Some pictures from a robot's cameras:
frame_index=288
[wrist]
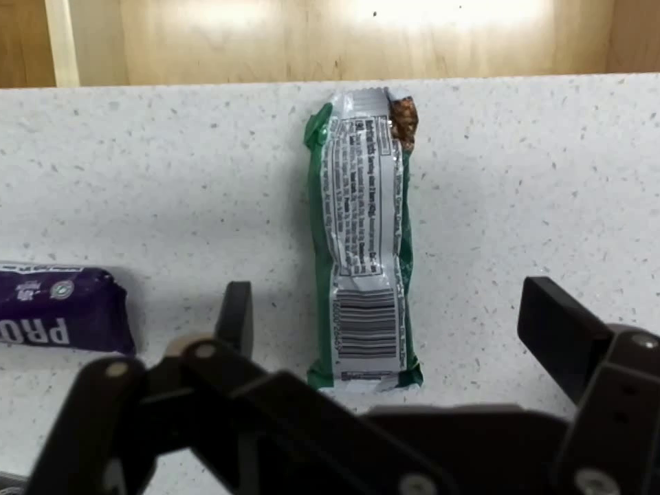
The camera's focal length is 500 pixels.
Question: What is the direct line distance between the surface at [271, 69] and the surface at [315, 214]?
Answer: 0.184 meters

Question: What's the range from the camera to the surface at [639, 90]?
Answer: 0.225 meters

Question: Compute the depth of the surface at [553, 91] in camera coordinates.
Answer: 0.222 meters

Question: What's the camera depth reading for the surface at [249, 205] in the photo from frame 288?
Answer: 0.223 meters

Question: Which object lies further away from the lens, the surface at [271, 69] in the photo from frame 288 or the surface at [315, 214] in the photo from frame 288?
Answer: the surface at [271, 69] in the photo from frame 288

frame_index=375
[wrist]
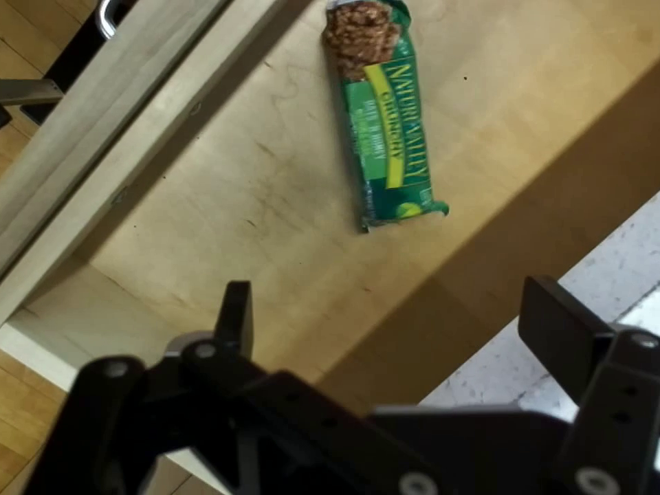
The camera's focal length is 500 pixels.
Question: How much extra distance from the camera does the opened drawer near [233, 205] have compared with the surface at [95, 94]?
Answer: 0.130 meters

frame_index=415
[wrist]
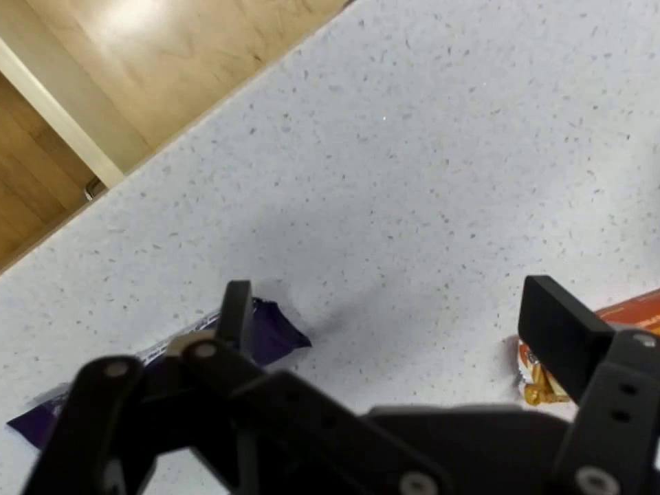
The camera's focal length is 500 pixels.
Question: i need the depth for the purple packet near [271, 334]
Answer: 0.241 meters

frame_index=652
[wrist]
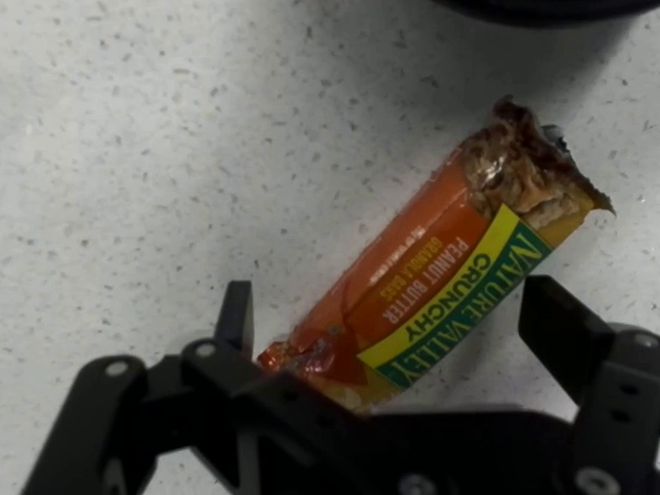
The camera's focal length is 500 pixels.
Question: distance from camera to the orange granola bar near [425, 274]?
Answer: 0.162 meters

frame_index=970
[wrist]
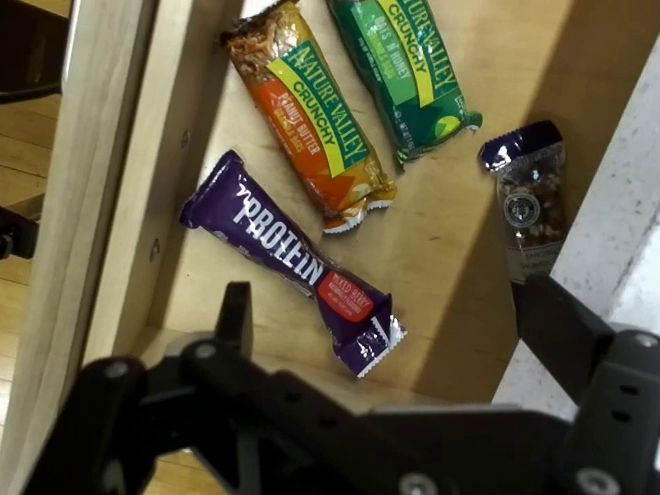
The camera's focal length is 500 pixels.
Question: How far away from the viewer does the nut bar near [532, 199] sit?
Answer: 0.305 meters

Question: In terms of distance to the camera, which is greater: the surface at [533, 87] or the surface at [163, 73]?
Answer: the surface at [533, 87]

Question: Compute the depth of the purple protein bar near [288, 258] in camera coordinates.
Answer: 0.278 meters

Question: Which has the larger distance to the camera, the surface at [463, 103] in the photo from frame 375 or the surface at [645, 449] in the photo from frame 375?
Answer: the surface at [463, 103] in the photo from frame 375

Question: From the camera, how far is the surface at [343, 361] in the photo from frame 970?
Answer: 0.300 meters

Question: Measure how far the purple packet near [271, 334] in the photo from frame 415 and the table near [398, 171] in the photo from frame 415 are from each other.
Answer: 0.099 meters

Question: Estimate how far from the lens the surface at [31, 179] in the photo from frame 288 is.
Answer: 0.211 meters

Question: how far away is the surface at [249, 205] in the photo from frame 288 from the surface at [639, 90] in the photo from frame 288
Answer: 0.175 meters

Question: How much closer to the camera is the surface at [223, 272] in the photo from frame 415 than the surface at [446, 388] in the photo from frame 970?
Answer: 0.094 meters

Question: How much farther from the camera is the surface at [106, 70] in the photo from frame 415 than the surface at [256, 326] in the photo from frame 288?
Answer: 0.102 meters

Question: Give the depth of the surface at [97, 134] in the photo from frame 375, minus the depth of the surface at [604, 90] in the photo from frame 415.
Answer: -0.069 meters

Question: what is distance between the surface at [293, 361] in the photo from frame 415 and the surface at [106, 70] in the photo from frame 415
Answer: 0.241 meters

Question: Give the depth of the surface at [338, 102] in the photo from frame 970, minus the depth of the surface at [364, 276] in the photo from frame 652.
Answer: 0.092 meters

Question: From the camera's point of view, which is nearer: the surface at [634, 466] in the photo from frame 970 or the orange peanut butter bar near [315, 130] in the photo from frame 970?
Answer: the surface at [634, 466] in the photo from frame 970

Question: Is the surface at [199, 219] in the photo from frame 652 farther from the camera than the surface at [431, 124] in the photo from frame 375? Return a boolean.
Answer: false

